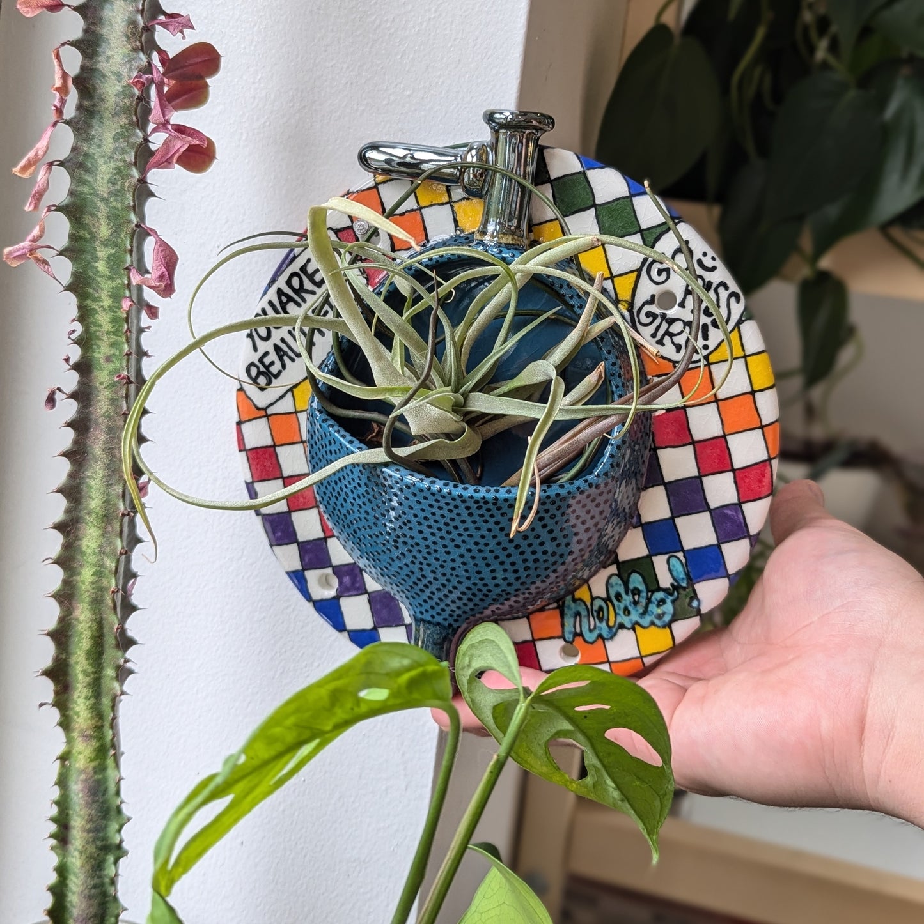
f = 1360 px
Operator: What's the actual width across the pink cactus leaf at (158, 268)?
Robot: 1.4 cm
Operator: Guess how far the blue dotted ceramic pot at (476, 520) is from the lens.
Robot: 42.7 cm
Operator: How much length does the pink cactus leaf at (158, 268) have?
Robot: 2.7 cm
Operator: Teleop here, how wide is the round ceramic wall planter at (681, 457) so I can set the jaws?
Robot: 18.1 cm
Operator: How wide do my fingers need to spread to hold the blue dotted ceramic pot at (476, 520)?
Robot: 10.7 cm
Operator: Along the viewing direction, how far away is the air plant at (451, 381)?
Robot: 42.4 cm
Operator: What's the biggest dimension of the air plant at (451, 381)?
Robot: 18.1 cm
